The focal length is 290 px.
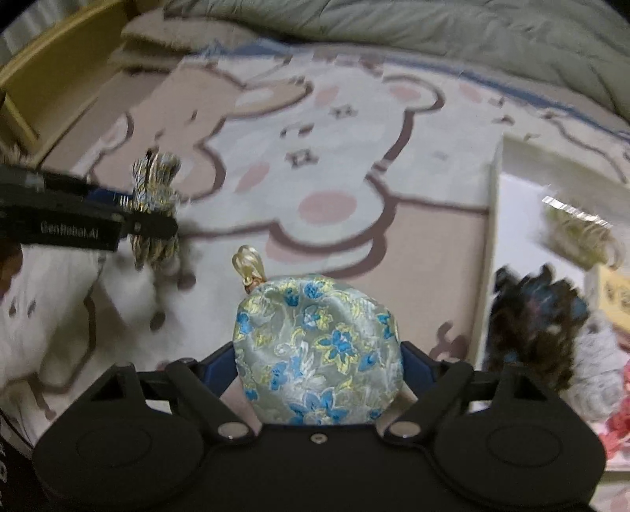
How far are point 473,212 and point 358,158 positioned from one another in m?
0.13

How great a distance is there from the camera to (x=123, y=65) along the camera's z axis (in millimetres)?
576

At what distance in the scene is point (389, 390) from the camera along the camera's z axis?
0.361 ft

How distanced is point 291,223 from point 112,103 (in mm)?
704

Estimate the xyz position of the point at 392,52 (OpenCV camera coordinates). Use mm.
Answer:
(143, -446, 456)

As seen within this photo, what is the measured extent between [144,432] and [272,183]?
0.863ft

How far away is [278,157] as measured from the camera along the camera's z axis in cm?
30.0

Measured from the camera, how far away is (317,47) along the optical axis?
506 millimetres

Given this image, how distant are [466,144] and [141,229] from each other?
12.80 inches

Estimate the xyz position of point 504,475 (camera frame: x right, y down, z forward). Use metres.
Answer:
(0.033, 0.037, 0.036)

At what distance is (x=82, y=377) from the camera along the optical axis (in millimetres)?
193

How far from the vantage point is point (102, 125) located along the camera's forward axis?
0.47 metres

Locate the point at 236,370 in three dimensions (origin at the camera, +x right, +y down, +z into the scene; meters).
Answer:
(-0.037, 0.042, 0.119)

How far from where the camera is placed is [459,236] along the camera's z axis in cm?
22.8

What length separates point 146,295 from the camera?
0.23 m

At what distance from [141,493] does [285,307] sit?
9.4 cm

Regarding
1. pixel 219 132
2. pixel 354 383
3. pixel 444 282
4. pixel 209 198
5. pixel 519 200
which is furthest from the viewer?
pixel 219 132

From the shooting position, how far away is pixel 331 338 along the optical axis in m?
0.12

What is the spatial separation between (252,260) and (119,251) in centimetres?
22.5

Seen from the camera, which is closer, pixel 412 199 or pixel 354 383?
pixel 354 383

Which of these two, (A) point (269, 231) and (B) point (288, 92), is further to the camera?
(B) point (288, 92)

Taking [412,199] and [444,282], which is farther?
[412,199]

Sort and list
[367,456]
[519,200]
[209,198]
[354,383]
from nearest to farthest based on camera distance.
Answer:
[367,456] < [354,383] < [519,200] < [209,198]
